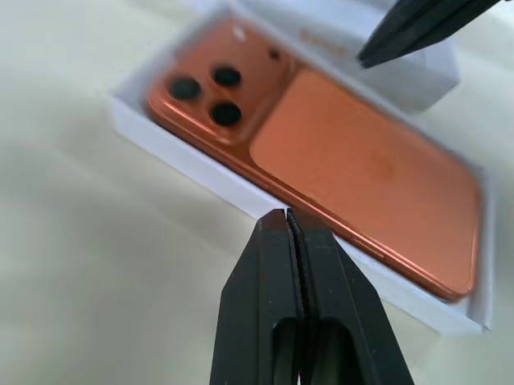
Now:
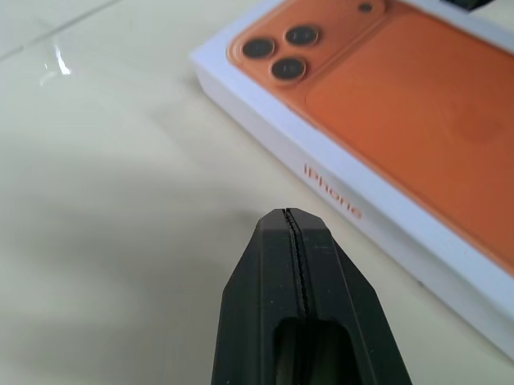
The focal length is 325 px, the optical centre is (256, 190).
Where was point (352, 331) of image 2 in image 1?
on the gripper
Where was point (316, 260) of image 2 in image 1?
on the gripper
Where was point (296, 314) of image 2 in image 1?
on the gripper
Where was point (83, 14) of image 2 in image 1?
out of view
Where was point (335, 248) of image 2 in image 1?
on the gripper
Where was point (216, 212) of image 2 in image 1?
[46, 265]
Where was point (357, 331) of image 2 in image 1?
on the gripper
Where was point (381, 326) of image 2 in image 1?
on the gripper
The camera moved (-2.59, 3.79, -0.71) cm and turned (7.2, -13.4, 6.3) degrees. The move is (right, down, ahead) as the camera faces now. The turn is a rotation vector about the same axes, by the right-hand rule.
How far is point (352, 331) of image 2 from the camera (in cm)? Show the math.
In image 1: it moves with the camera, so can't triangulate
Depth by eye ≈ 5.5 cm
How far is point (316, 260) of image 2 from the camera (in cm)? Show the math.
In image 1: it moves with the camera, so can't triangulate
Depth by eye ≈ 6.7 cm
